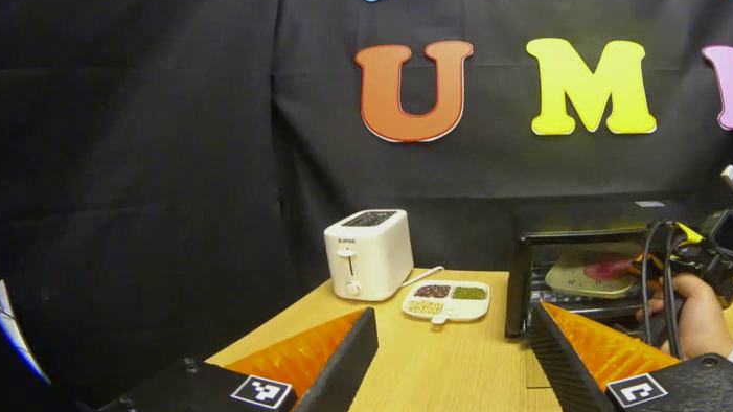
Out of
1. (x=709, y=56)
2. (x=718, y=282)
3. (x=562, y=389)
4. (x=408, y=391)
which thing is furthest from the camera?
(x=709, y=56)

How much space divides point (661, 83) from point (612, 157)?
289 mm

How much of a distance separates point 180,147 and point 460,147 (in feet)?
2.187

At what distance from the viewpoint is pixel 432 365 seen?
40.5 centimetres

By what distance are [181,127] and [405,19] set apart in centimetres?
64.9

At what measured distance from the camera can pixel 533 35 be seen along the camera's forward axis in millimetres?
667

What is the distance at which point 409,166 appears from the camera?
2.717 feet

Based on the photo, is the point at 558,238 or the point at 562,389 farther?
the point at 558,238

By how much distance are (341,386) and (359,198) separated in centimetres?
78.8

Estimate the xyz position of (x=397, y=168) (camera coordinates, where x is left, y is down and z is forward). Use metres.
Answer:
(-0.078, -0.106, 0.839)

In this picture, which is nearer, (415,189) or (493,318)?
(493,318)

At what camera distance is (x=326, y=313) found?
0.583m

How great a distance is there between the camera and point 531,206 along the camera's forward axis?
734 millimetres

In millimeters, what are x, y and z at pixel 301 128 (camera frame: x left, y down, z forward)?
(183, -231, 878)

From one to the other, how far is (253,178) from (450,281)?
1.812 ft

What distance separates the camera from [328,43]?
2.697 ft

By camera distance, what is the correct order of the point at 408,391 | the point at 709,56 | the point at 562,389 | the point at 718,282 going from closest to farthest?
the point at 562,389, the point at 718,282, the point at 408,391, the point at 709,56

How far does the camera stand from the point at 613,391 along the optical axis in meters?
0.057

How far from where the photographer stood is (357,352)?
0.126m

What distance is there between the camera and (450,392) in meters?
0.342

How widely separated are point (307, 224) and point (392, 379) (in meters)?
0.635

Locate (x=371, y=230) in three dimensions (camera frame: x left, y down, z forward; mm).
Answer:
(-8, 50, 596)
